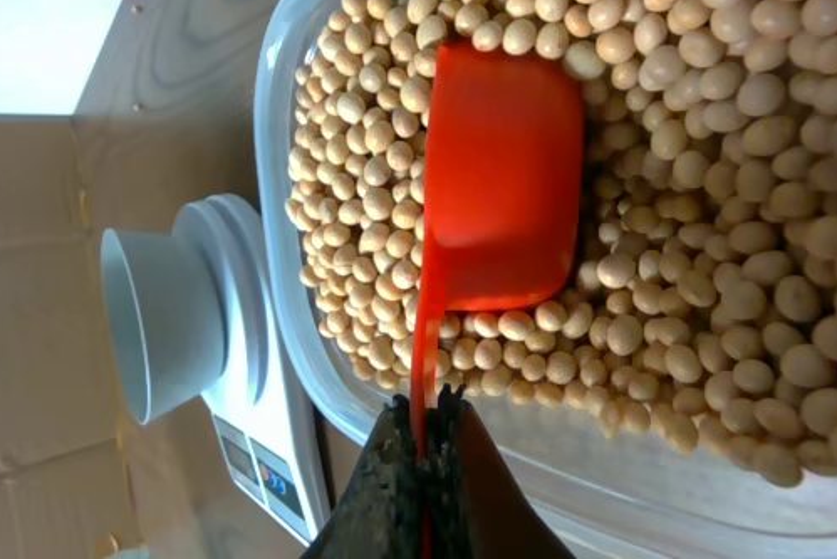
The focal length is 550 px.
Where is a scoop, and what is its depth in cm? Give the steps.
Location: (505, 141)
Edge pixels: (422, 248), (573, 258)
Apparent size = √((573 - 422)² + (258 - 248)²) = 151 px
Physical size ≈ 3.0 cm
Distance = focal length · physical size / apparent size = 550 · 3.0 / 151 = 10.9 cm
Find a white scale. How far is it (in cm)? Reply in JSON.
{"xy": [255, 398], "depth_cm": 32.5}
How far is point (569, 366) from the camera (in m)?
0.109
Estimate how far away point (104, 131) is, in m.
0.740
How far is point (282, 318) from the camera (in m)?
0.162
